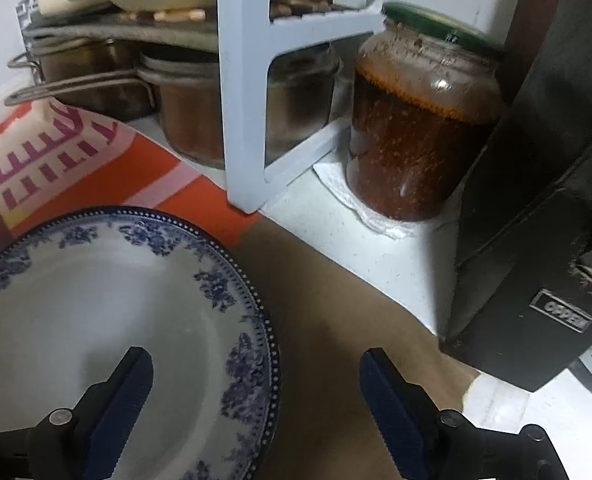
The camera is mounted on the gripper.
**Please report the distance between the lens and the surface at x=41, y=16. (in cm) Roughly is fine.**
About 22 cm.

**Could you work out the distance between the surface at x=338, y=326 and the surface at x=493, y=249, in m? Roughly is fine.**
About 0.10 m.

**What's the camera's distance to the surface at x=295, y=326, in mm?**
About 176 mm.

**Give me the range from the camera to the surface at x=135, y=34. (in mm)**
About 154 mm.

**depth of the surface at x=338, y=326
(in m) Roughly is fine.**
About 0.18 m.

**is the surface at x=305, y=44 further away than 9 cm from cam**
Yes.

